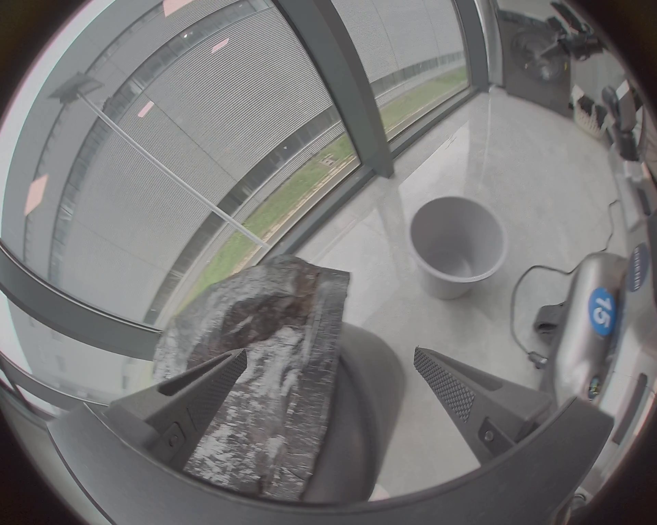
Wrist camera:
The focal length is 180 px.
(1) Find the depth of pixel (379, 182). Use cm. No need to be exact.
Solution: 81
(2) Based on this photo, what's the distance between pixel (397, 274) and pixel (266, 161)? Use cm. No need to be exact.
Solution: 63
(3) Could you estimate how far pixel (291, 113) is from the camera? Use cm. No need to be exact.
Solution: 52
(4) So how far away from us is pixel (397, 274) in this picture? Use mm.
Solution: 590
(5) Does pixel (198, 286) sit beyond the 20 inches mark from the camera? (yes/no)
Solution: yes
